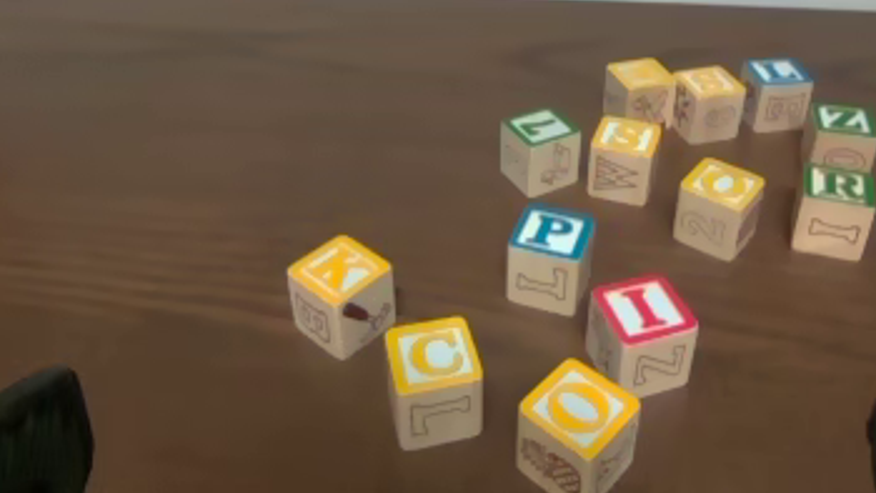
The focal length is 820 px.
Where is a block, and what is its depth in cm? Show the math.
Position in the image: (576, 411)
Edges: (539, 483), (612, 382)
Size in the image = √((612 - 539)² + (483 - 382)²) = 125 px
True size ≈ 4.1 cm
Distance = focal length · true size / size in the image = 820 · 4.1 / 125 = 26.9 cm
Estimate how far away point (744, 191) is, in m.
0.358
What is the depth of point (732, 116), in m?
0.437
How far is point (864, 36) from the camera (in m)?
0.555
